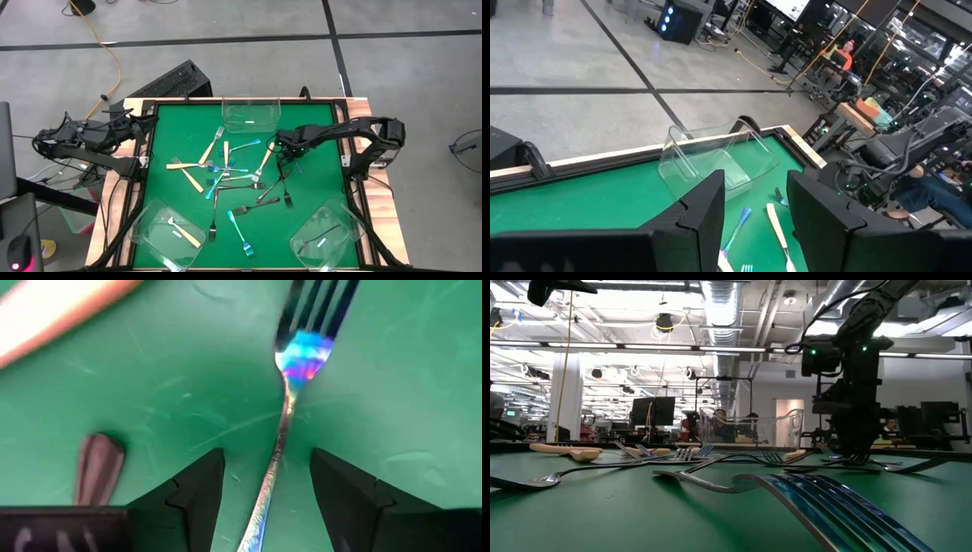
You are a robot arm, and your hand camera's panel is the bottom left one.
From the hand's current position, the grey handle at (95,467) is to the left.
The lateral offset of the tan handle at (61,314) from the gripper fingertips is 8.1 centimetres to the left.
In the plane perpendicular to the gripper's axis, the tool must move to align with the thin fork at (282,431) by 0.8 centimetres to the right and 1.1 centimetres up.
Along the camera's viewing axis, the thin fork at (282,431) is 11.0 centimetres out.
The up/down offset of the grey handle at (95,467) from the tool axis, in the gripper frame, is 0.5 centimetres down.
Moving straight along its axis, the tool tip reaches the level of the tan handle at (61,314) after 0.6 centimetres.
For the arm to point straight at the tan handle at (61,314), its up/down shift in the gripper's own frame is 6.0 centimetres up.
